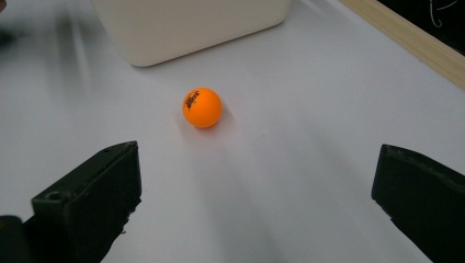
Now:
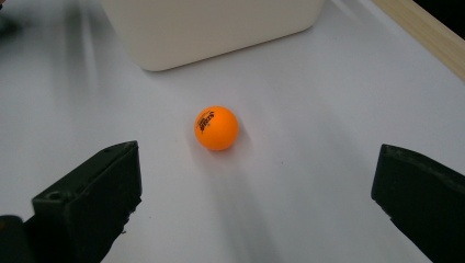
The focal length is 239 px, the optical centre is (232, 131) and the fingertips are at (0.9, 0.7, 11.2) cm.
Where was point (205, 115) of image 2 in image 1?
[191, 94]
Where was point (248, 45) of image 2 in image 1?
[227, 39]
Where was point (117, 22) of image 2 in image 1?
[108, 21]
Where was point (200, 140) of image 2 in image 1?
[187, 118]
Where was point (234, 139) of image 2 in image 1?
[218, 117]
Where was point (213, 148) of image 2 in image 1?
[199, 125]
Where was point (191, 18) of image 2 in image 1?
[174, 13]
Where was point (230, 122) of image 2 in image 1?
[215, 101]
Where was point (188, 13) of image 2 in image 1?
[171, 9]
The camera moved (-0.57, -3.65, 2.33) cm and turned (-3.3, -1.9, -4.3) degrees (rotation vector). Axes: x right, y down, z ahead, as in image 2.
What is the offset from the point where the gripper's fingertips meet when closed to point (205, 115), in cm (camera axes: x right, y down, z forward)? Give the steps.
Match in image 1: (191, 94)
Lens distortion: small
With the camera's turn undone = (191, 94) rotated by (3.3, 1.9, 4.3) degrees = (202, 77)
Shift in y = 77 - 115 = -38 px
Pixels from centre = 77 - 131 = -54 px
Depth = (focal length * move down - pixels from centre * move ahead) / shift = (239 * (-3.65) - (-54) * 2.33) / (-38) = (-872.35 - (-125.82)) / (-38) = -746.53 / (-38) = 19.6 cm
Right of the camera = (x - centre x) * depth / focal length = (205 - 232) * 19.6 / 239 = -2.2 cm
Down from the camera = (y - centre y) * depth / focal length = (115 - 131) * 19.6 / 239 = -1.3 cm
Offset = (right, down, depth) - fingertips = (-2.2, -1.3, 19.6) - (0.9, 0.7, 11.2) = (-3.1, -2.0, 8.4) cm
Between the fingers? no
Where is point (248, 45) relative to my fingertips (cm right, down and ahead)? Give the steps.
Match in image 1: (227, 39)
Lens distortion: small
With the camera's turn undone = (227, 39) rotated by (3.3, 1.9, 4.3) degrees = (243, 23)
Shift in y = 23 - 45 = -22 px
Pixels from centre = 23 - 131 = -108 px
Depth = (focal length * move down - pixels from centre * move ahead) / shift = (239 * (-3.65) - (-108) * 2.33) / (-22) = (-872.35 - (-251.64)) / (-22) = -620.71 / (-22) = 28.2 cm
Right of the camera = (x - centre x) * depth / focal length = (248 - 232) * 28.2 / 239 = 1.9 cm
Down from the camera = (y - centre y) * depth / focal length = (45 - 131) * 28.2 / 239 = -10.1 cm
Offset = (right, down, depth) - fingertips = (1.9, -10.1, 28.2) - (0.9, 0.7, 11.2) = (1.0, -10.8, 17.0) cm
Between the fingers? no
